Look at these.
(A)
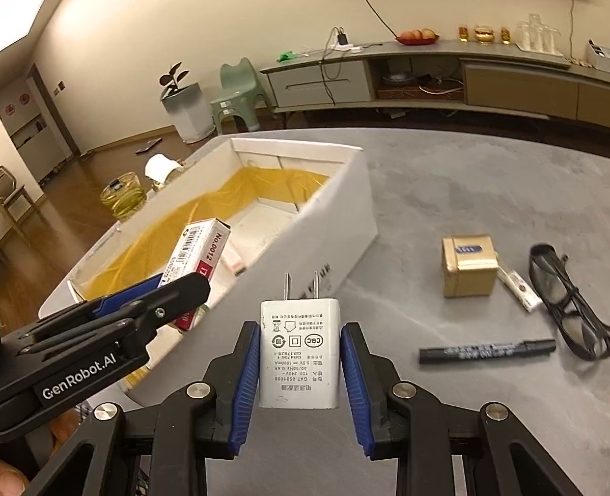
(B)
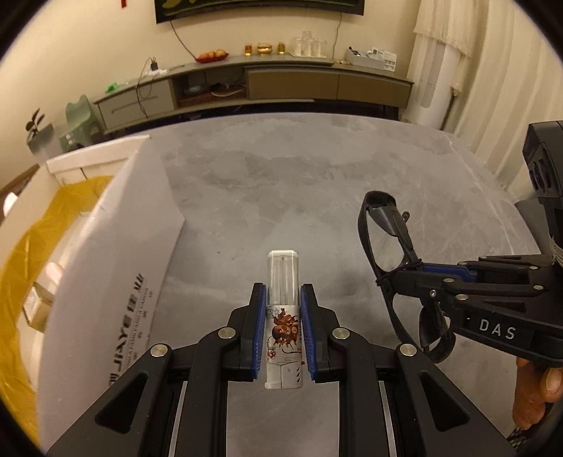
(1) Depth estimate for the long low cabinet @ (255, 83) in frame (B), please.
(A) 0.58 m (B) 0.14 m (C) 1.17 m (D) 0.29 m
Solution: (C)
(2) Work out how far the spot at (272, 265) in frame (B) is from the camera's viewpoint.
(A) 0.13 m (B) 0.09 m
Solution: (A)
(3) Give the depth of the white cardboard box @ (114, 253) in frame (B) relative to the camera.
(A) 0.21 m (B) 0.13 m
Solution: (B)
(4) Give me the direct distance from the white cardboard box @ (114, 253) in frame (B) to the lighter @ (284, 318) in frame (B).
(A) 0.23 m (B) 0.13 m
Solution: (B)
